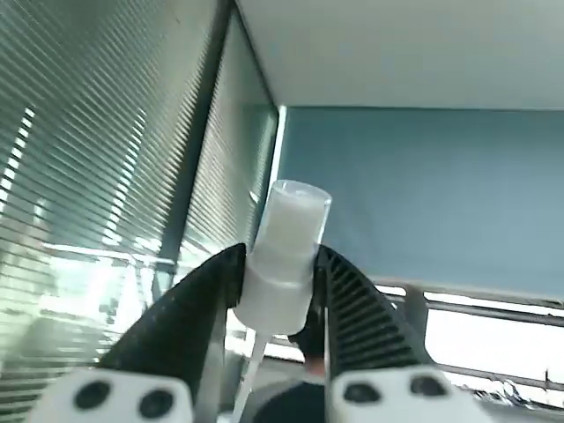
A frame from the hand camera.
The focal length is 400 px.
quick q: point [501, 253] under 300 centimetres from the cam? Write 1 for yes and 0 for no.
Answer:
1
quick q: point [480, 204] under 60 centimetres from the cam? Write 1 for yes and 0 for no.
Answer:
0
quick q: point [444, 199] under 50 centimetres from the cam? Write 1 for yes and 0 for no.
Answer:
0
